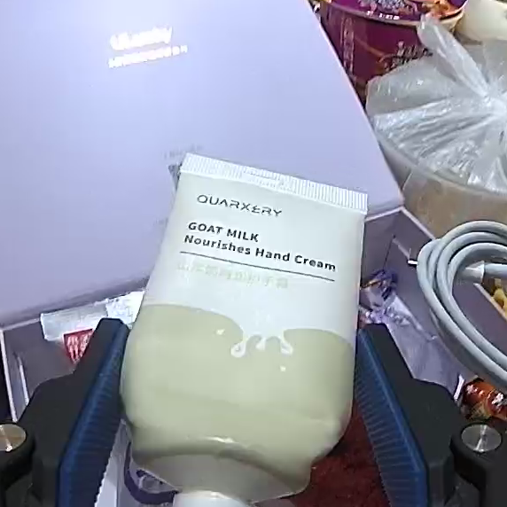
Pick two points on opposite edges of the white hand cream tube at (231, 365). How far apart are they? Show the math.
True size ≈ 4.8 cm
Opposite edges: (127, 341), (351, 393)
Apparent size = √((351 − 127)² + (393 − 341)²) = 230 px
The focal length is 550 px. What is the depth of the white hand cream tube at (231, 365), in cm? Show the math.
Depth = focal length × true size / apparent size = 550 × 4.8 / 230 = 11.5 cm
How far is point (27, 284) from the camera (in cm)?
23.4
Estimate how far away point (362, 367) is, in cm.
11.0
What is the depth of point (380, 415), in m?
0.093
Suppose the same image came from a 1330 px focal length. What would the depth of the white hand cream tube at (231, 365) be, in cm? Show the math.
Depth = focal length × true size / apparent size = 1330 × 4.8 / 230 = 27.8 cm
